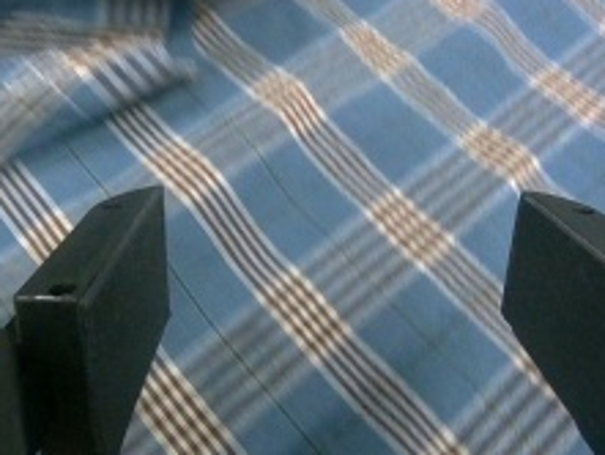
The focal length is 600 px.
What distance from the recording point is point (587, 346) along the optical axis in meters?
0.087

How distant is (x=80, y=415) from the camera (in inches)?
2.93

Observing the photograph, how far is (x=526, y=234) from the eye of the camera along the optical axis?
0.107m

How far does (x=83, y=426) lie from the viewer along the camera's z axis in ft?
0.246

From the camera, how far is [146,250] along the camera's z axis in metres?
0.095

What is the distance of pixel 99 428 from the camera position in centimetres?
7.6

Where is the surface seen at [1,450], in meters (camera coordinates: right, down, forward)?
(-0.028, 0.021, 0.054)

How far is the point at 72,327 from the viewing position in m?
0.071

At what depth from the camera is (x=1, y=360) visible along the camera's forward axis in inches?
2.62

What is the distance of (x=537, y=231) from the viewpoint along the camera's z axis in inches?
3.97

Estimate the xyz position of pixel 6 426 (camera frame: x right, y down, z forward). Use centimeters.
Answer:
(-2.9, 1.9, 5.7)
